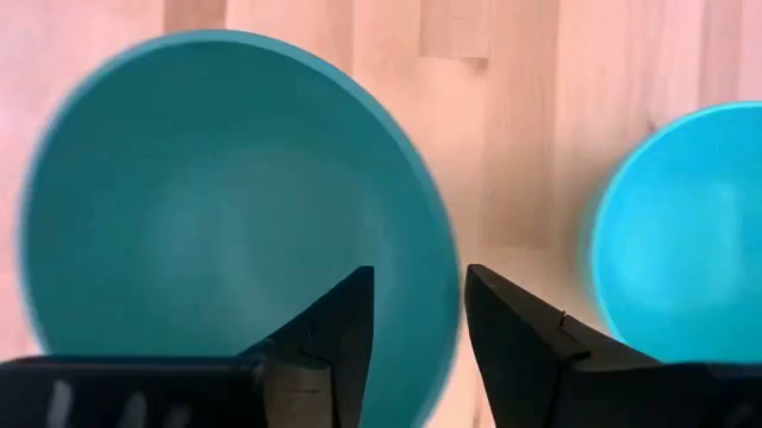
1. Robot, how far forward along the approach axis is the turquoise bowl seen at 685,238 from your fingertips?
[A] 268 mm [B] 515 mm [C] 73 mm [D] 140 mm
[D]
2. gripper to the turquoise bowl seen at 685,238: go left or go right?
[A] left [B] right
[B]
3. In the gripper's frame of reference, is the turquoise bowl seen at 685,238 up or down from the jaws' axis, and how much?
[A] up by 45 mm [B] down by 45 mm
[B]
